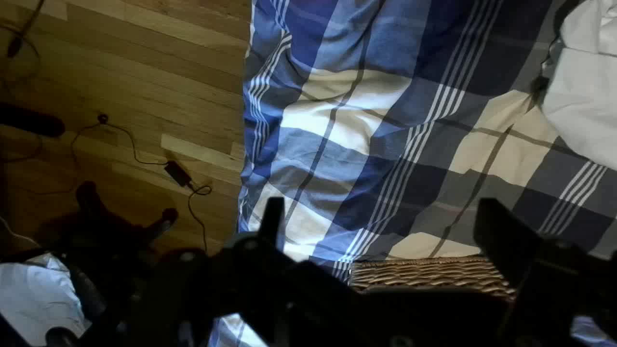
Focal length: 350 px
(1) Which of the two, point (x=135, y=41) or the white cloth @ (x=581, y=96), is further from the camera?
Solution: Point (x=135, y=41)
(2) I'm checking: point (x=463, y=67) further than 80 cm from the camera?
Solution: Nope
(3) Between point (x=33, y=316) and point (x=465, y=259), which is at greater depth?
Solution: Point (x=33, y=316)
(4) Distance of point (x=236, y=73) from the lens? Answer in centimeters.
Solution: Approx. 127.3 cm
(5) Looking at this photo, what's the depth of point (x=113, y=69)? Answer in centimeters.
Solution: Approx. 133.0 cm
(6) How far does point (x=481, y=229) lie from the point of view of this shot? Answer in centimeters.
Solution: Approx. 15.7 cm
(7) What's the as-the-crow-flies distance from the white cloth @ (x=581, y=96) to point (x=463, y=67)? Answer in centimeters.
Solution: Approx. 14.5 cm
